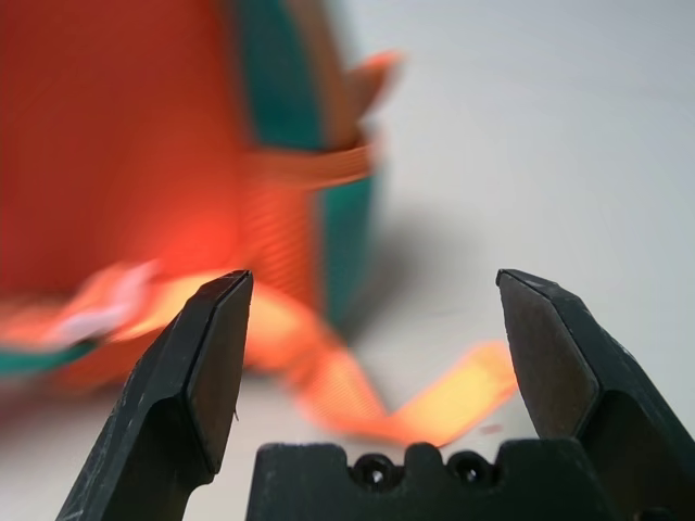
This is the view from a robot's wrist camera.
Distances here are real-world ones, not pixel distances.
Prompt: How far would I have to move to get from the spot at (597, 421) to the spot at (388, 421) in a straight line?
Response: 12.7cm

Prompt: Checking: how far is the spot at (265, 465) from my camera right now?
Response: 6.2cm

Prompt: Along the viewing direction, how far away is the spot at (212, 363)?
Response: 9.2cm

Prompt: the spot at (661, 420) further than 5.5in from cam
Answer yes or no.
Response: No

